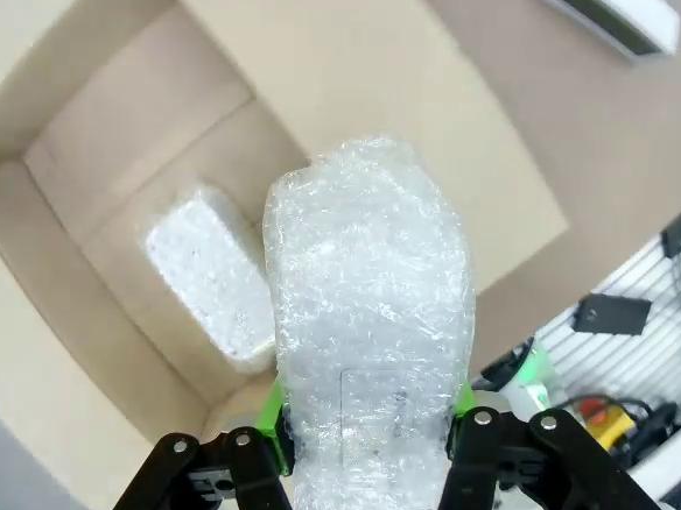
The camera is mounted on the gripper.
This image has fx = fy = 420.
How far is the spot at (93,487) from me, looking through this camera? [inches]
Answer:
It's about 12.2 inches away.
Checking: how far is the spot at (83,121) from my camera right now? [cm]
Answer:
It's roughly 34.2 centimeters from the lens.
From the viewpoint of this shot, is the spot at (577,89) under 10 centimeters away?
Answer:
No.
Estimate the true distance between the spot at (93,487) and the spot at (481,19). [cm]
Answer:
Approximately 57.1 centimeters.
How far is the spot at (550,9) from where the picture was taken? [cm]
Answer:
The depth is 32.5 centimeters.
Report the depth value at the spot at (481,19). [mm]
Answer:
About 330 millimeters.
